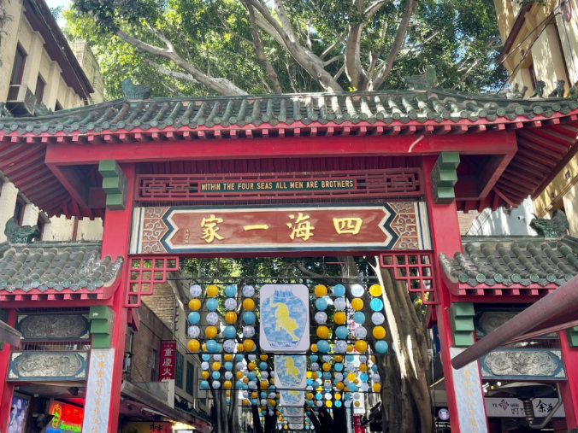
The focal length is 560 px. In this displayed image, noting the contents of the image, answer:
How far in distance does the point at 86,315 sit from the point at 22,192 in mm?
2732

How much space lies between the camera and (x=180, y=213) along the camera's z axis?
27.7 ft

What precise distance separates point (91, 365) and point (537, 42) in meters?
13.9

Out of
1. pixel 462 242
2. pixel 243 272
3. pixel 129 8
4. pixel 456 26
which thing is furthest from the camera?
pixel 243 272

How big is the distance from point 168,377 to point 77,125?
1593 centimetres

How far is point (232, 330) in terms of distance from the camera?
1402 centimetres

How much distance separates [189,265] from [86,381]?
13.3 meters

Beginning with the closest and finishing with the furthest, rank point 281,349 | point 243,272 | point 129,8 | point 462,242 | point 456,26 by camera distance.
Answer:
point 462,242 < point 281,349 < point 129,8 < point 456,26 < point 243,272

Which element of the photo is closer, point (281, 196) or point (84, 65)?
point (281, 196)

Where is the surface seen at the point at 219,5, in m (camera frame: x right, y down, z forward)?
(-2.22, -6.74, 17.72)

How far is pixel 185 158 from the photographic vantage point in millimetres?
8212

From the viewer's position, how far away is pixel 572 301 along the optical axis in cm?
334

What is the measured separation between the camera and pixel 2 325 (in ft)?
20.3

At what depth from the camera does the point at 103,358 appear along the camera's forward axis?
750 cm

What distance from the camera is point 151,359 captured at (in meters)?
20.9

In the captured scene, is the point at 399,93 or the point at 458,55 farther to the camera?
the point at 458,55

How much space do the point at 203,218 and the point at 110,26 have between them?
7.00 m

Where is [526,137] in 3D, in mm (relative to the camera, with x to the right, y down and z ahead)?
(3460, -1160, 8126)

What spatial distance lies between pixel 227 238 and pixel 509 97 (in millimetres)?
4716

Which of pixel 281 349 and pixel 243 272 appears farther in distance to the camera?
pixel 243 272

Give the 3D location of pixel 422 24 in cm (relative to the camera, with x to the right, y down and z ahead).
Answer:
(416, -598, 1732)

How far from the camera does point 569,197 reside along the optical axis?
1381cm

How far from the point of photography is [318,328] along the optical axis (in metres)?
13.9
